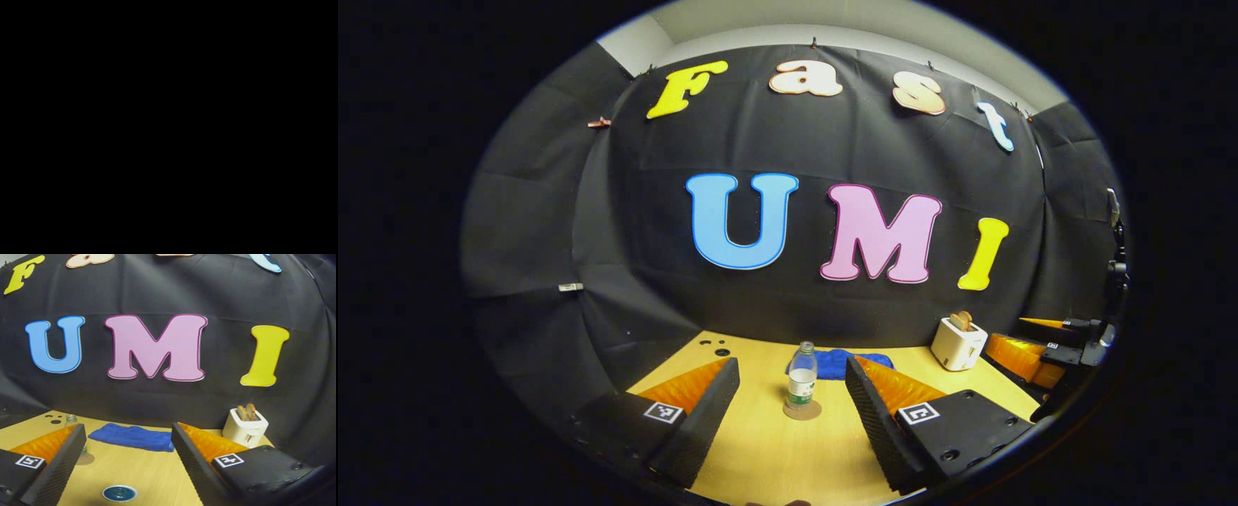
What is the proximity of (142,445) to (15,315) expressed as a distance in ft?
3.37

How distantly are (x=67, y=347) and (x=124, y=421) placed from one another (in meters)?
0.48

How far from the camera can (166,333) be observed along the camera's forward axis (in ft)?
2.15

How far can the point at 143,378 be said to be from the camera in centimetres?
68.9

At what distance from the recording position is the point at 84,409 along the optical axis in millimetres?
757

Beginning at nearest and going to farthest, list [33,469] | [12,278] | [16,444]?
[33,469], [16,444], [12,278]

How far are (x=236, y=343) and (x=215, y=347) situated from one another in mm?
96

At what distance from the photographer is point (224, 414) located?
2.491 feet

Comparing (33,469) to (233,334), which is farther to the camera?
(233,334)

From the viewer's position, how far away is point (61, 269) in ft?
1.83

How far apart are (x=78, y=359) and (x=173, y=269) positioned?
24.07 inches

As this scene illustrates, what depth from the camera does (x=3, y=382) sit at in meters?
0.62

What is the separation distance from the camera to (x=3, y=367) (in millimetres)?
615

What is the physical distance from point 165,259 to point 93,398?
80.6 cm

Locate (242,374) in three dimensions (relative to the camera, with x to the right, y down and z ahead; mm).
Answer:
(329, -19, 690)

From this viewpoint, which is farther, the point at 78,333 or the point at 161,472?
the point at 78,333

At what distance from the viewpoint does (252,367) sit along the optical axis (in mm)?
674

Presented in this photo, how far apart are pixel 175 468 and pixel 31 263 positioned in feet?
4.66

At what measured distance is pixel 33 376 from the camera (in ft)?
2.20

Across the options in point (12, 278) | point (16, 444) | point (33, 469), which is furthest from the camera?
point (12, 278)

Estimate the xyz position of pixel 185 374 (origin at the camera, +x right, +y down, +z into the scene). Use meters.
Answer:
(0.074, -0.021, 0.685)

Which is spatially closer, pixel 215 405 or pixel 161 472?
pixel 161 472

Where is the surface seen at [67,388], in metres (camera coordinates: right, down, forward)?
(-0.474, 0.055, 0.707)
